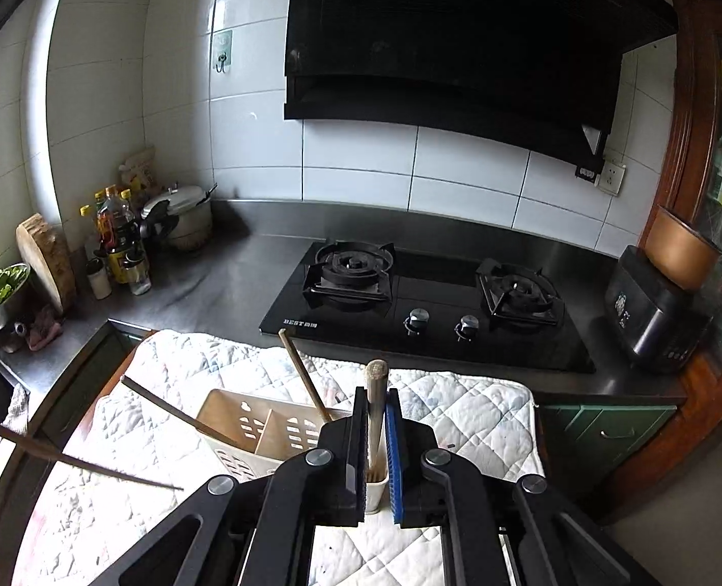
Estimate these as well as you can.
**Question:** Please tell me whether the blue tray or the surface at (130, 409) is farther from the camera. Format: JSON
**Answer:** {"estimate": null}

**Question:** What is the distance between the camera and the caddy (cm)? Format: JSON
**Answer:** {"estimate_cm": 32.7}

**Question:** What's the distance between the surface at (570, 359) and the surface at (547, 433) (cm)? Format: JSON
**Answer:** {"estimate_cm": 17.9}

